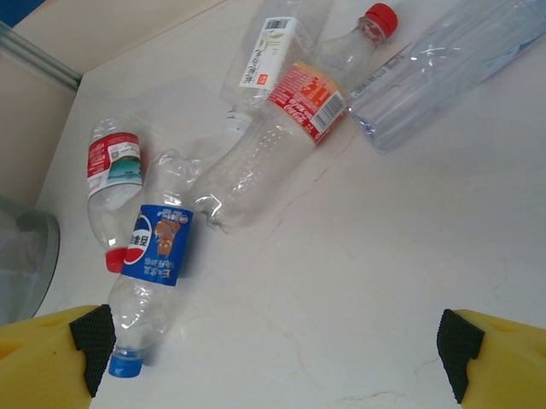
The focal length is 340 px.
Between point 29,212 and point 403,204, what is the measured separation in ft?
1.86

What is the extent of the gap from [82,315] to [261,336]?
0.22 m

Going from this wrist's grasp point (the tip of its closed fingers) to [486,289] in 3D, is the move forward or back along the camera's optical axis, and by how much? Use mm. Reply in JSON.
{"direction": "forward", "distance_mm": 114}

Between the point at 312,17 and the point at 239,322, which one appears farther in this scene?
the point at 312,17

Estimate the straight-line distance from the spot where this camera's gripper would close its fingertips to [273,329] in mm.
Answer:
196

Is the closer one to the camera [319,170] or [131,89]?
[319,170]

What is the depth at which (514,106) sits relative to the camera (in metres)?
0.23

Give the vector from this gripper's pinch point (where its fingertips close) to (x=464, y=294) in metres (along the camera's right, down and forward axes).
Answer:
(0.122, 0.024, 0.119)

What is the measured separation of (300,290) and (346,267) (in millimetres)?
43

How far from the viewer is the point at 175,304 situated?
13.62 inches

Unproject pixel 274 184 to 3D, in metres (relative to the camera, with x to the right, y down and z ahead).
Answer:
(0.003, -0.019, 0.311)

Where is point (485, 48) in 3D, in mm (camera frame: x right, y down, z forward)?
(152, -111, 235)

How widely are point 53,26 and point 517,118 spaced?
2.519 ft

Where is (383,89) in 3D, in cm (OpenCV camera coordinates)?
(8.0, -8.2, 23.8)

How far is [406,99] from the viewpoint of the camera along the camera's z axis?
236 millimetres

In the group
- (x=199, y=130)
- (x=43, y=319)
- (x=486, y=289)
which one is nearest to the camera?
(x=43, y=319)

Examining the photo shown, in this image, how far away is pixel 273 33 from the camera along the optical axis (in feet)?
1.08

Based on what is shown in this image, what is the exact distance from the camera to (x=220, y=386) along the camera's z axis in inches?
11.23

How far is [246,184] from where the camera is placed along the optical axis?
28.8 centimetres

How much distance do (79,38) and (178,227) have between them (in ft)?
1.83

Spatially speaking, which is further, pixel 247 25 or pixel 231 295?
pixel 247 25

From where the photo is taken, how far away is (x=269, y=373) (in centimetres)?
26.6

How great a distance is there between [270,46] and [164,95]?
23.9 cm

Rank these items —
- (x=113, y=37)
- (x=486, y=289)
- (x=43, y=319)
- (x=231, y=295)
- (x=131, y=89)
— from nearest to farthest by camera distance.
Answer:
(x=43, y=319) → (x=486, y=289) → (x=231, y=295) → (x=131, y=89) → (x=113, y=37)

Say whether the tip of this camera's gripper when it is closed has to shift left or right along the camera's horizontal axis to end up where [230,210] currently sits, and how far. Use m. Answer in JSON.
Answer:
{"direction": "left", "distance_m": 0.036}

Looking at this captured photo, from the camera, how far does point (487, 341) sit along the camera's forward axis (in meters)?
0.07

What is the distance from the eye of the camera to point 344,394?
231 millimetres
